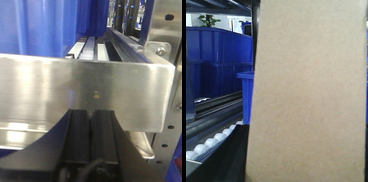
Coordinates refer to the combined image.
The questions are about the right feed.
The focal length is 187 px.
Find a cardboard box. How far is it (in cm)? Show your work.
Position in the image: (307, 87)
Endpoints: (253, 90), (366, 91)
Size in pixels = √((366 - 253)² + (91 - 90)²) = 113 px
True size ≈ 4.8 cm
Depth = focal length × true size / size in pixels = 187 × 4.8 / 113 = 7.9 cm
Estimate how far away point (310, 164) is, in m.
0.08
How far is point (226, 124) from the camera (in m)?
0.64
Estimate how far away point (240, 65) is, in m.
1.00
